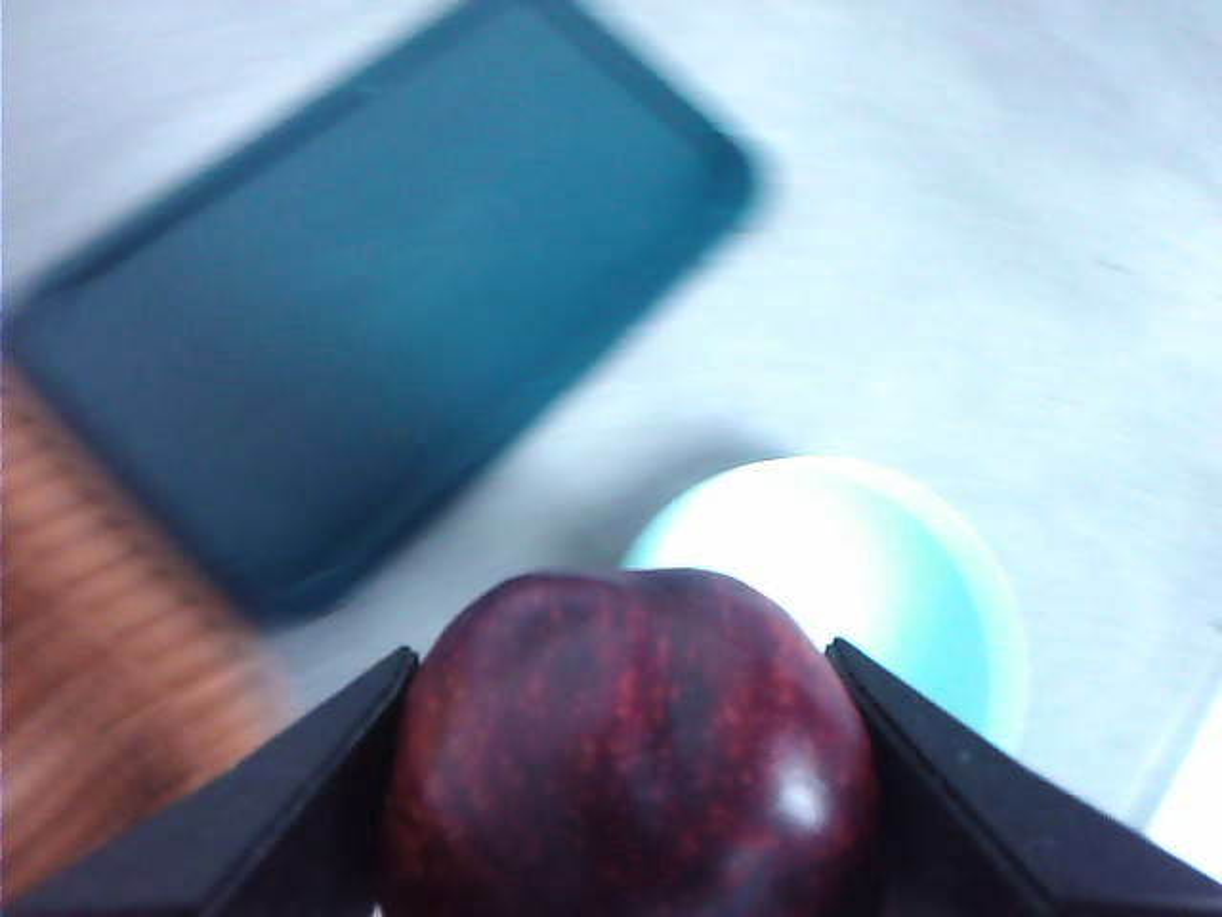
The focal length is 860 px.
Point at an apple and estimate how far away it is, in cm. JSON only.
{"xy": [631, 744], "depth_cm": 8.2}
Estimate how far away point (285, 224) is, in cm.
33.3
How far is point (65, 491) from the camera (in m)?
0.236
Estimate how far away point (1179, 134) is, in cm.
41.6
